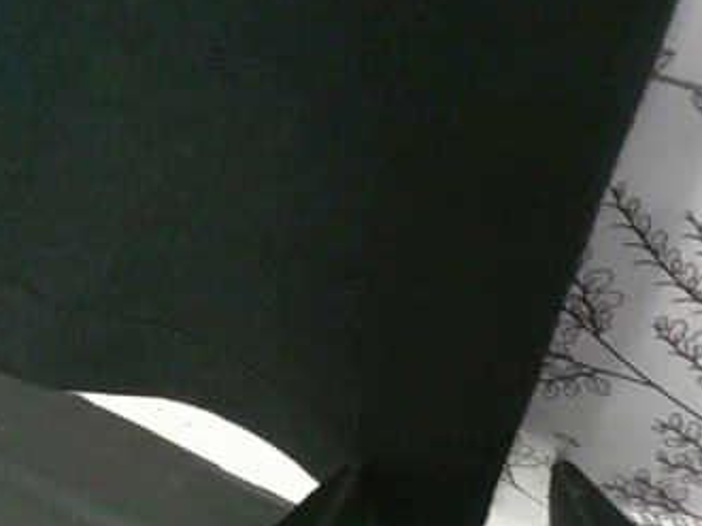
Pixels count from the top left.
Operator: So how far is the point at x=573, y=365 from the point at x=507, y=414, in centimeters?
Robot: 1.3 cm
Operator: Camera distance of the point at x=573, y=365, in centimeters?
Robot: 12.6 cm
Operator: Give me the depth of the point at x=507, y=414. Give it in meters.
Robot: 0.131 m
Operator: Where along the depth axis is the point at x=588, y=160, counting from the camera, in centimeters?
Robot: 10.0 cm
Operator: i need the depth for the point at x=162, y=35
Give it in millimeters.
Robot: 115 mm
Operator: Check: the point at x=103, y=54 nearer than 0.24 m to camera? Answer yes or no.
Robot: yes
